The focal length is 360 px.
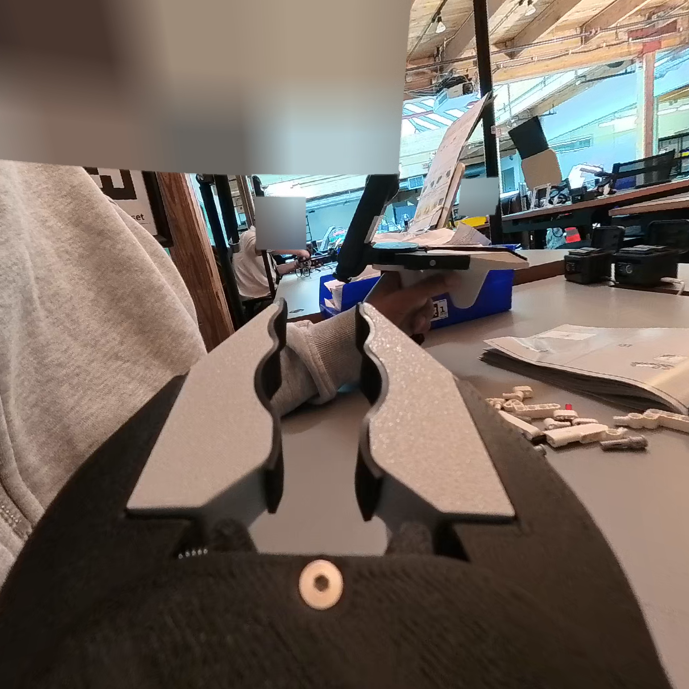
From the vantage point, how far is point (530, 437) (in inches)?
10.42

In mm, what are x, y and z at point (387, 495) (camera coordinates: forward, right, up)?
(73, 8, -30)

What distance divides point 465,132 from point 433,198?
217 millimetres

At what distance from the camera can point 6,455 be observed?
0.181 m

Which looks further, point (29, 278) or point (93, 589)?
point (29, 278)

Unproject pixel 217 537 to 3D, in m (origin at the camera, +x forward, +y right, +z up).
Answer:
(0.058, -0.021, -0.031)

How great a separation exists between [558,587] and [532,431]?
0.234m

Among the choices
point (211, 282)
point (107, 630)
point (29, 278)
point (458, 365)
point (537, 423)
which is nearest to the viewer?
point (107, 630)

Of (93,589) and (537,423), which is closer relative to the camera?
(93,589)

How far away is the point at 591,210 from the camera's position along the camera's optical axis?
7.336ft

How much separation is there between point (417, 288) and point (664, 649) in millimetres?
305

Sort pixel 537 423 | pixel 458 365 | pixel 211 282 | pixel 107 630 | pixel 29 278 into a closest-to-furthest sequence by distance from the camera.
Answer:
pixel 107 630
pixel 29 278
pixel 537 423
pixel 458 365
pixel 211 282

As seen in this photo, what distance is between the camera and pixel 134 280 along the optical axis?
0.911 ft

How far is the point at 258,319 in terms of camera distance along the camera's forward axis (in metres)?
0.116

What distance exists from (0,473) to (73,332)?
0.096 metres

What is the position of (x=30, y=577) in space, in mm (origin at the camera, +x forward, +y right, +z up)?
(52, -47, -35)

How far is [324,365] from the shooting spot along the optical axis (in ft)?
1.336

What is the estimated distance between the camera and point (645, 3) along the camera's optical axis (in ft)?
16.314

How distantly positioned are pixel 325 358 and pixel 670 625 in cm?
31.2

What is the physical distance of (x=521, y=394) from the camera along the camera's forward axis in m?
0.319

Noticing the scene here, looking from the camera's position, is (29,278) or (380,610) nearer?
(380,610)

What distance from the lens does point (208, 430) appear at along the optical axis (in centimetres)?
7.7

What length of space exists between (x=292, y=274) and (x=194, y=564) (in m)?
2.140
